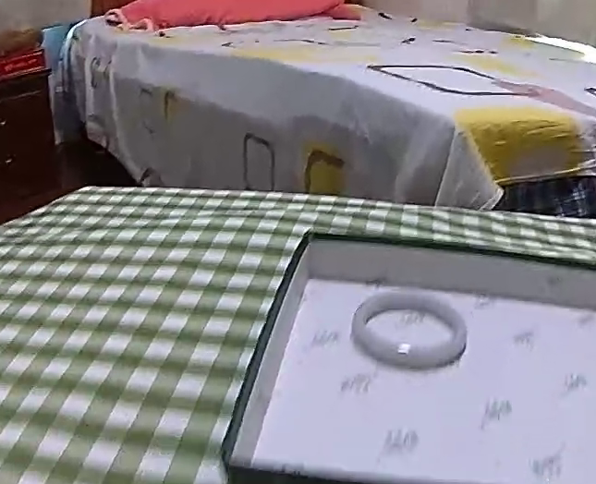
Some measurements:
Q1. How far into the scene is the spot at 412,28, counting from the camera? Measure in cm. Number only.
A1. 192.4

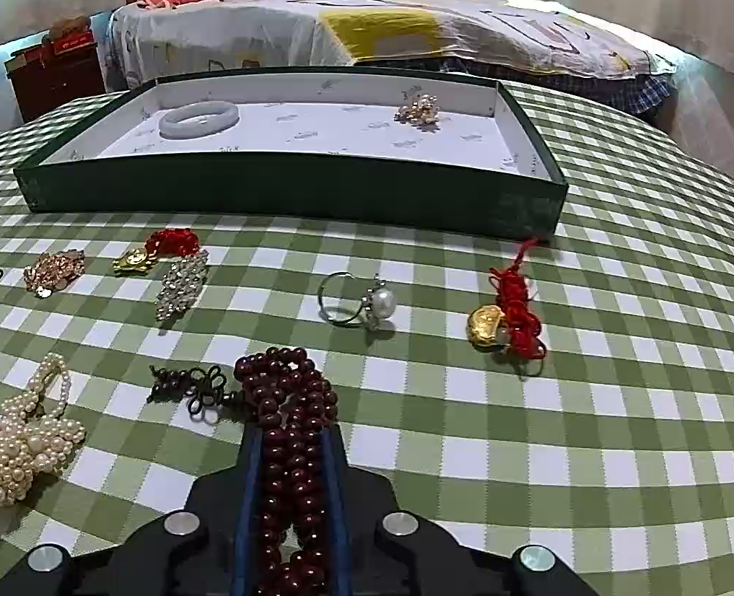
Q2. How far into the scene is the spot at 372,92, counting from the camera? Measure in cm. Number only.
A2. 37.0

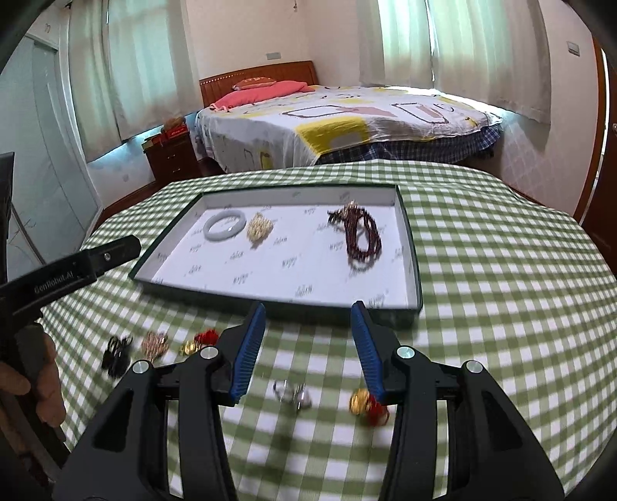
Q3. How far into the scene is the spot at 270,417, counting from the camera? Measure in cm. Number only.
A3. 14.7

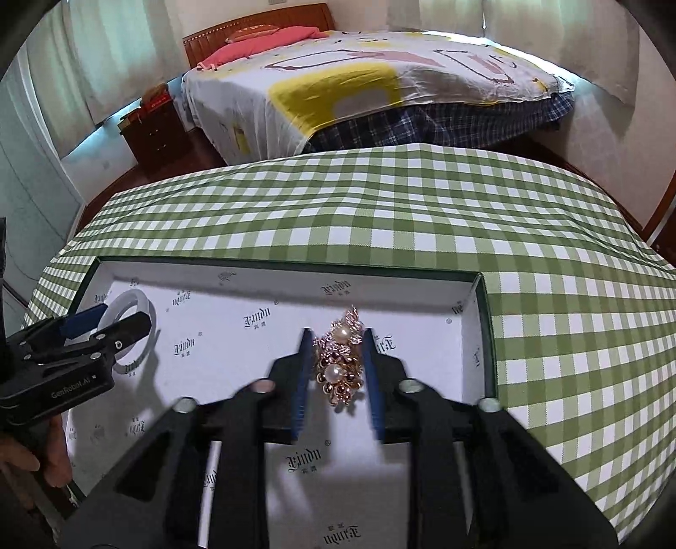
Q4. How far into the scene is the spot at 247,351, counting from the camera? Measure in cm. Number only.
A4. 14.7

